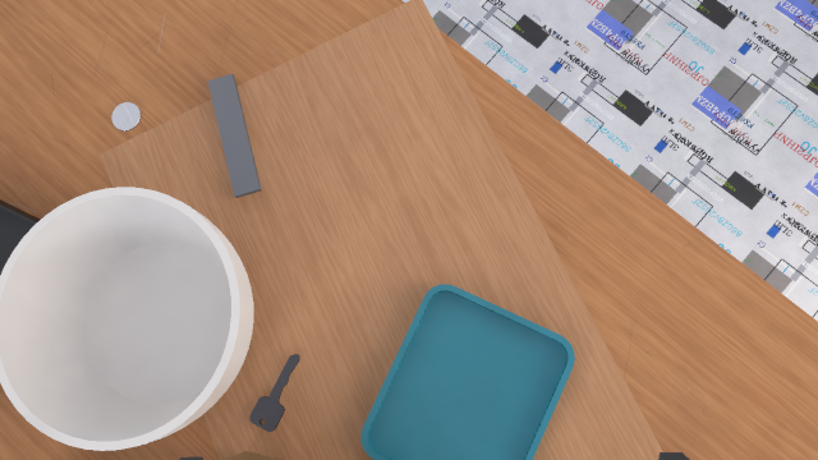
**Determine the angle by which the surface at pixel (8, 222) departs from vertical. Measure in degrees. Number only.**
90

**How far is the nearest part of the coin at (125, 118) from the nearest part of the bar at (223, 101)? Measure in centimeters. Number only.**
5.4

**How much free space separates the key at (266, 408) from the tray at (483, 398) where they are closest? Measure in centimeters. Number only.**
5.3

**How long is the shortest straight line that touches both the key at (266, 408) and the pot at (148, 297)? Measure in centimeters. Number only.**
2.2

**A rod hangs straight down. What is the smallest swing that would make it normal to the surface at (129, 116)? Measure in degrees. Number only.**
0

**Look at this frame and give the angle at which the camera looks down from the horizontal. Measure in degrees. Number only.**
78

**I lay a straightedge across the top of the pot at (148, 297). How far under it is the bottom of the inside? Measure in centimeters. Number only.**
6.6

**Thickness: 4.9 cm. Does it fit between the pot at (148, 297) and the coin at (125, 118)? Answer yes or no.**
yes

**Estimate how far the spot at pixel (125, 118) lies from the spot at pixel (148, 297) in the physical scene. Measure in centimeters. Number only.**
13.1

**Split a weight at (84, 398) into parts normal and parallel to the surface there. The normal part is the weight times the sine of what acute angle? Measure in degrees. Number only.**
22

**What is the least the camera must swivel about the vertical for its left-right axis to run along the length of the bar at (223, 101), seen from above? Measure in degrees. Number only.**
75

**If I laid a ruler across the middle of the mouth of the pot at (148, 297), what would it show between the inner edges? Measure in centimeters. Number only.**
14.3

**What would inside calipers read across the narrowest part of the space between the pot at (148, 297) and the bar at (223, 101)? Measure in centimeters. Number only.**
3.1

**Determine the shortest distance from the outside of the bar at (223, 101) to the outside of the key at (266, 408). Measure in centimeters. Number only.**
11.4

